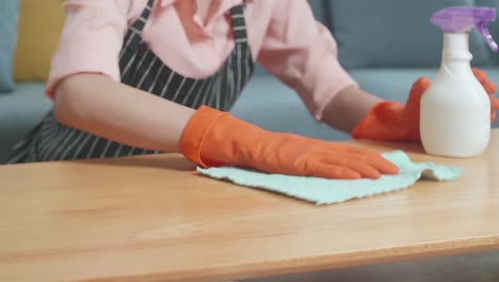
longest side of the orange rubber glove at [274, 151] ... 28 centimeters.
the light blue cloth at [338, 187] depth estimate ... 142 centimeters.
